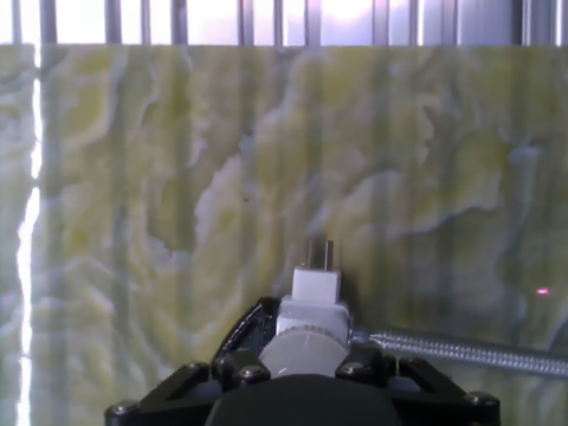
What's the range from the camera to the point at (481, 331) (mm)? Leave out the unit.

321

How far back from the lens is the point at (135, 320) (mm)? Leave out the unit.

340

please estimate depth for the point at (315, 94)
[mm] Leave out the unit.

318

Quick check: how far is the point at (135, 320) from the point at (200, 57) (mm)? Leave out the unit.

166

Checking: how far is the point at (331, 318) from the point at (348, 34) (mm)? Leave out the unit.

166

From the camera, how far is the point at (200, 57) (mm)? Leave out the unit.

323

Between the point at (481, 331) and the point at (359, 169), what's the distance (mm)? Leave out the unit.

123

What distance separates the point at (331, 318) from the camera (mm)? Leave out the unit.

295

